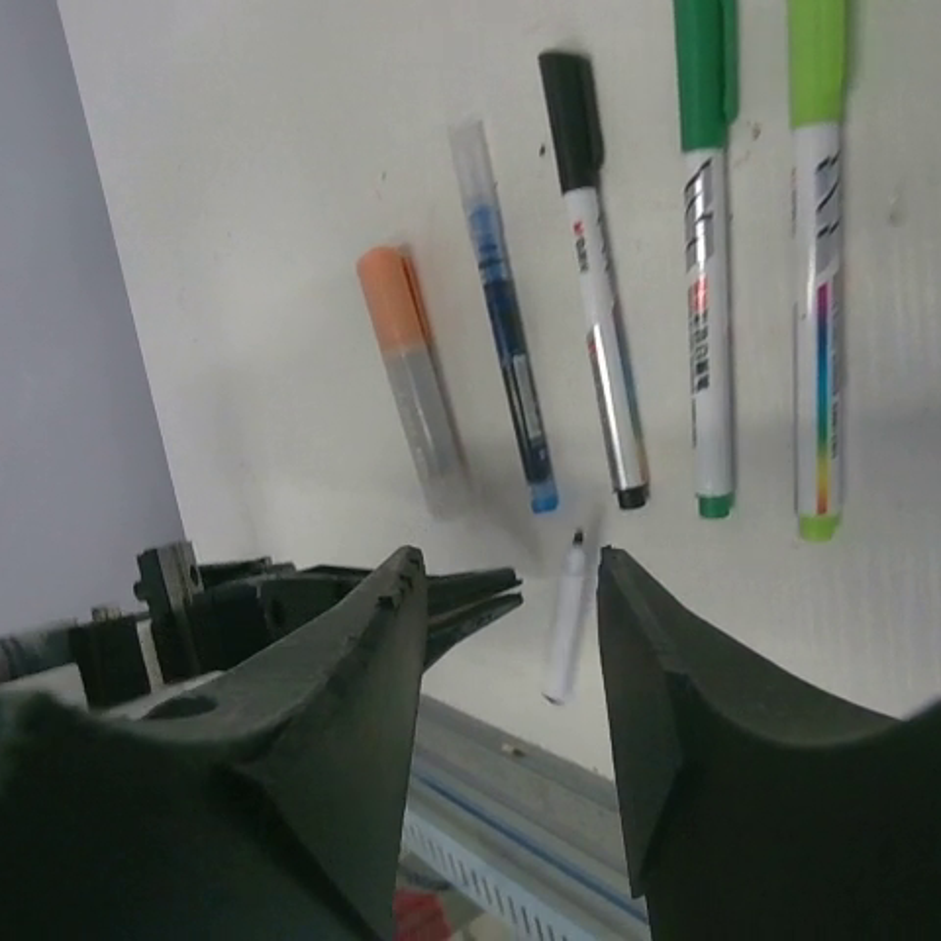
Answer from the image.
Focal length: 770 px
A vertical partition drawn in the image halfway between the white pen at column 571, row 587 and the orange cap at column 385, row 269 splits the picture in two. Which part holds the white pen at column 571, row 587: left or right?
right

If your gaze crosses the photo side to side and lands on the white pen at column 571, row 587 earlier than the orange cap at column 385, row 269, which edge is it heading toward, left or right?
left

